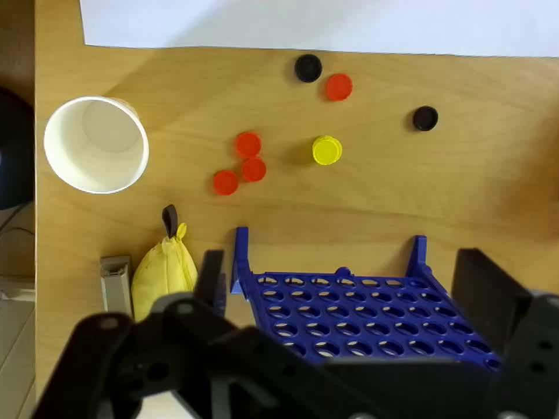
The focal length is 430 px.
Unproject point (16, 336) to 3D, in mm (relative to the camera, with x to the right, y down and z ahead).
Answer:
(-720, 346, 1136)

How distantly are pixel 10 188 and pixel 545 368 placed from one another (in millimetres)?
1325

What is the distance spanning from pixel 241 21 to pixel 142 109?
5.81 inches

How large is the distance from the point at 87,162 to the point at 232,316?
0.978ft

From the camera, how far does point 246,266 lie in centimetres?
54.1

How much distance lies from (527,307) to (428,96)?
0.467 metres

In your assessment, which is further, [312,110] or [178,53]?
[312,110]

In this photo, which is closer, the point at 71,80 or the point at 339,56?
the point at 71,80

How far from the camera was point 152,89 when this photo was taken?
476mm

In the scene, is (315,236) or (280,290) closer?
(280,290)

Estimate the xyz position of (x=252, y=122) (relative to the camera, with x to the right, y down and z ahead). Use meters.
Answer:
(-0.033, -0.105, 0.513)

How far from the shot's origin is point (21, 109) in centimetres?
110.3

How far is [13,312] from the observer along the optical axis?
120.9 centimetres

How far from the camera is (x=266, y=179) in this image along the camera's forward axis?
1.787 ft

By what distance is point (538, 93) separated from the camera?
57.1cm

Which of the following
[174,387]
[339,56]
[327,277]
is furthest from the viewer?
[327,277]

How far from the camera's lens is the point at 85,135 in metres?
0.477

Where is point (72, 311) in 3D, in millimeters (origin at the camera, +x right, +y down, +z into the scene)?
(-277, 137, 560)

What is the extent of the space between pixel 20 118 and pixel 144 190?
806mm

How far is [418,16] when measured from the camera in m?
0.504

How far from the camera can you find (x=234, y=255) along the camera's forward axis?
57.3 cm

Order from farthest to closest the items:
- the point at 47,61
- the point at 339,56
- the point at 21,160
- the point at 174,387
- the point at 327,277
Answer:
the point at 21,160, the point at 327,277, the point at 339,56, the point at 47,61, the point at 174,387

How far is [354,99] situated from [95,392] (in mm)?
492
